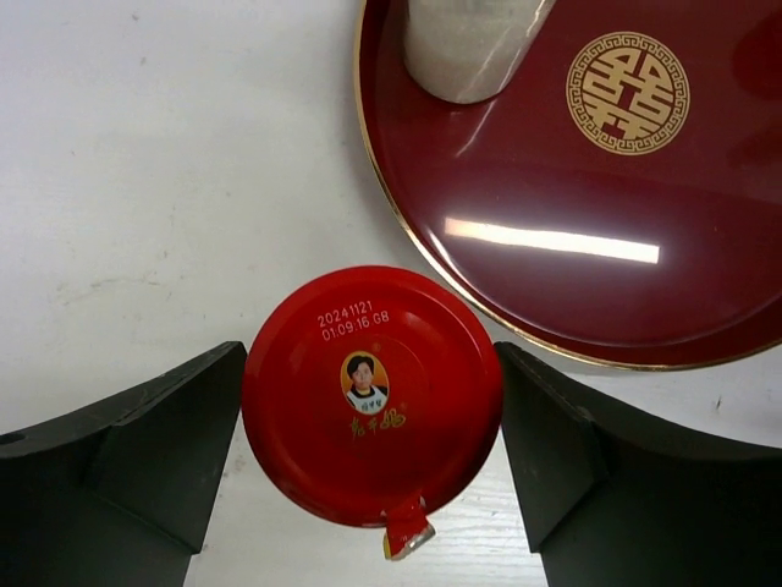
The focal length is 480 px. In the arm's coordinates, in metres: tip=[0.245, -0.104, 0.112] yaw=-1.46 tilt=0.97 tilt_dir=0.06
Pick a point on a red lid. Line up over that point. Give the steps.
Red lid: pixel (372, 396)
Where the gripper would land: (366, 353)
Offset right in the image: about 0.000 m
Offset up in the image: about -0.010 m
Image right, in the arm's axes = (cos(yaw), sin(yaw)) = (cos(-1.46), sin(-1.46)) = (0.111, -0.994)
Image up, in the arm's axes = (-sin(yaw), cos(yaw)) = (0.994, 0.111)
Move = offset right * image right + offset up * image up = 0.000 * (0.111, -0.994) + (-0.010) * (0.994, 0.111) = (-0.010, -0.001) m
New position = tip + move = (0.245, -0.104) + (-0.010, -0.001) = (0.235, -0.105) m
Distance to move = sqrt((-0.010)^2 + (-0.001)^2) = 0.010 m
Already lined up (within 0.02 m)? 0.010 < 0.02, so yes
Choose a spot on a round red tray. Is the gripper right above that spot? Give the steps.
Round red tray: pixel (587, 268)
Where the gripper would land: (366, 353)
Offset right in the image: about 0.122 m
Offset up in the image: about 0.042 m
Image right, in the arm's axes = (cos(yaw), sin(yaw)) = (cos(-1.46), sin(-1.46)) = (0.111, -0.994)
Image up, in the arm's axes = (-sin(yaw), cos(yaw)) = (0.994, 0.111)
Move = offset right * image right + offset up * image up = 0.122 * (0.111, -0.994) + 0.042 * (0.994, 0.111) = (0.055, -0.117) m
New position = tip + move = (0.245, -0.104) + (0.055, -0.117) = (0.300, -0.221) m
Distance to move = sqrt(0.055^2 + (-0.117)^2) = 0.129 m
Lined up (within 0.02 m)? 0.129 >= 0.02, so no
